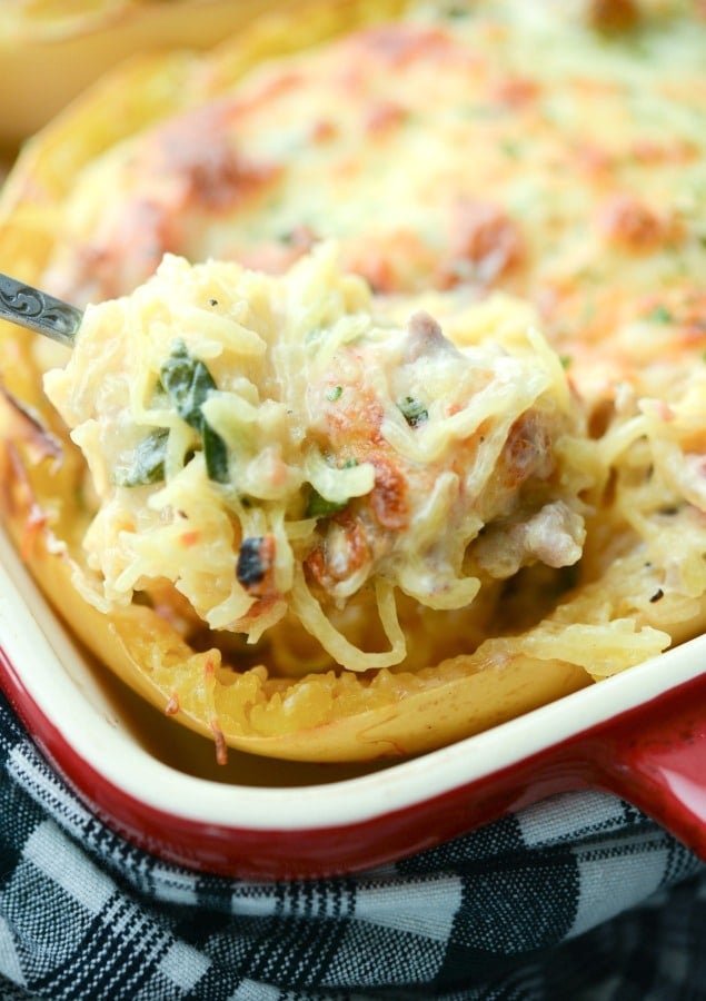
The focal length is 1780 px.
Q: please estimate depth for the green herb flake at pixel (190, 404)
A: Maybe 26.9cm.
Q: Compute the depth of point (258, 379) in camera coordinates.
A: Around 28.1cm.
Q: Find the distance between point (542, 819) and the camera.
A: Roughly 29.0cm from the viewpoint.
Q: Is point (267, 435) less than 10cm out from the lens?
A: no
Q: Can you tell how far point (151, 420) is from the camera?
A: It's about 27.0cm away.
